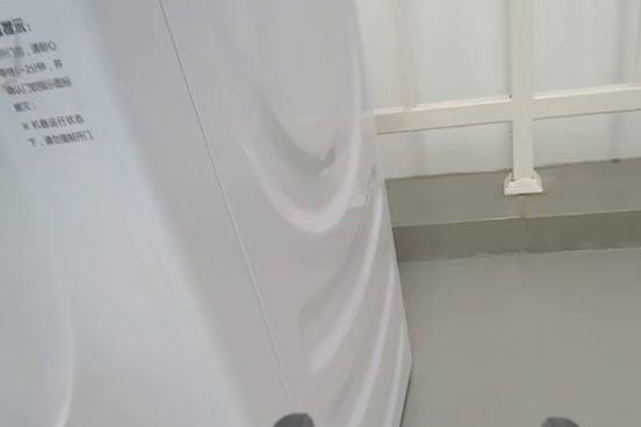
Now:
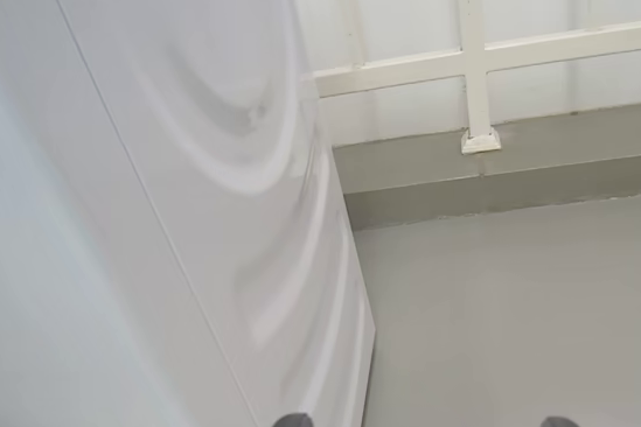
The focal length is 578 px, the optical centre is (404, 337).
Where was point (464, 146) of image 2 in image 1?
[506, 188]
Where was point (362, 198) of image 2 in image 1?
[408, 232]
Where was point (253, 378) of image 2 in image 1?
[308, 405]
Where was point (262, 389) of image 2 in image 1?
[314, 415]
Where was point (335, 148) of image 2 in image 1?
[386, 182]
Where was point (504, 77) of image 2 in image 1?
[549, 124]
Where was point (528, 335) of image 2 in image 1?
[560, 377]
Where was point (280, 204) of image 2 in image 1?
[340, 243]
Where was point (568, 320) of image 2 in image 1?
[600, 365]
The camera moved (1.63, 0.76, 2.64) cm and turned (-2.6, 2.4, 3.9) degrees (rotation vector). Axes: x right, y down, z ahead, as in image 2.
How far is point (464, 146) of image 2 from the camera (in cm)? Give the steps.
Same point in image 1: (506, 188)
Lens distortion: small
With the camera's turn undone = (506, 188) rotated by (2.6, -2.4, -3.9) degrees = (471, 155)
Disparity in y = 155 - 146 = 9 px, too small to triangulate
Depth by eye: about 101.6 cm
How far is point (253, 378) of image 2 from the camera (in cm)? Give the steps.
Same point in image 1: (308, 405)
Lens distortion: small
With the camera's turn undone = (308, 405) rotated by (2.6, -2.4, -3.9) degrees = (287, 386)
Disparity in x = 287 - 253 = 34 px
Pixels from centre = 287 - 404 = -117 px
Depth = (focal length * move right - pixels from centre * move ahead) / disparity = (578 * 1.63 - (-117) * 2.64) / 34 = (942.14 - (-308.88)) / 34 = 1251.02 / 34 = 36.8 cm
